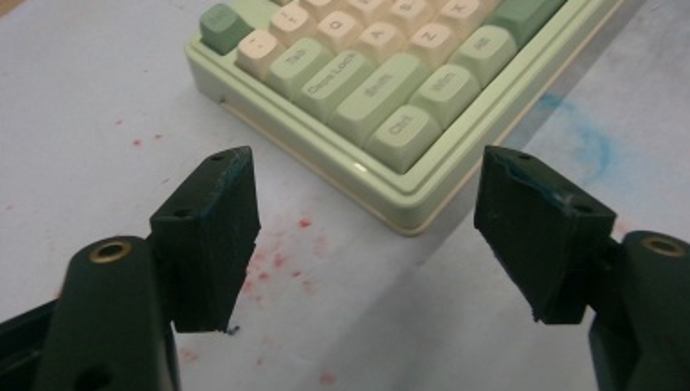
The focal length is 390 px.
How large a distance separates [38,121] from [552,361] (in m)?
0.285

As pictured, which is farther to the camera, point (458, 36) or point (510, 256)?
point (458, 36)

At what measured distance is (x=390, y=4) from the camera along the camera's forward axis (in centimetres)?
16.9

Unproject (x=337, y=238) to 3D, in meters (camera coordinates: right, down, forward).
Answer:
(-0.003, 0.017, 0.150)

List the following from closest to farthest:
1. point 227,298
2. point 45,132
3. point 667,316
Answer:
1. point 667,316
2. point 227,298
3. point 45,132

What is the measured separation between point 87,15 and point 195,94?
0.150 m

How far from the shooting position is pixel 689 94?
14.7 centimetres

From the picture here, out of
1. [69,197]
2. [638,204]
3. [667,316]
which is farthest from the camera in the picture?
[69,197]

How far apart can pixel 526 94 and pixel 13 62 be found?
330mm

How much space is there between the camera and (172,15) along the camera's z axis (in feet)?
0.851

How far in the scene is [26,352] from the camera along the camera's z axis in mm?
62

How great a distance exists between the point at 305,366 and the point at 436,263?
0.056m

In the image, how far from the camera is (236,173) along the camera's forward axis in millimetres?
94

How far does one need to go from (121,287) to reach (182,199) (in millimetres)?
22

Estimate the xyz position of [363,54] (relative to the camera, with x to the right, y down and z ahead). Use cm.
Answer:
(0.7, -5.6, 15.7)

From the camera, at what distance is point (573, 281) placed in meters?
0.077

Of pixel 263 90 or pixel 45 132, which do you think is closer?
pixel 263 90

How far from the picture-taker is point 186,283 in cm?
7.7

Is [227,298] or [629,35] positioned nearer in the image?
[227,298]

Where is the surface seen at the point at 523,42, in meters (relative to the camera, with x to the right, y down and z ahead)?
(0.068, -0.059, 0.149)

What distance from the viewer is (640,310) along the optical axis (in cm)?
6.0

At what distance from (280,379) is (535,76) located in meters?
0.141

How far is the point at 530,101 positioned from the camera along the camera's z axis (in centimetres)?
15.4
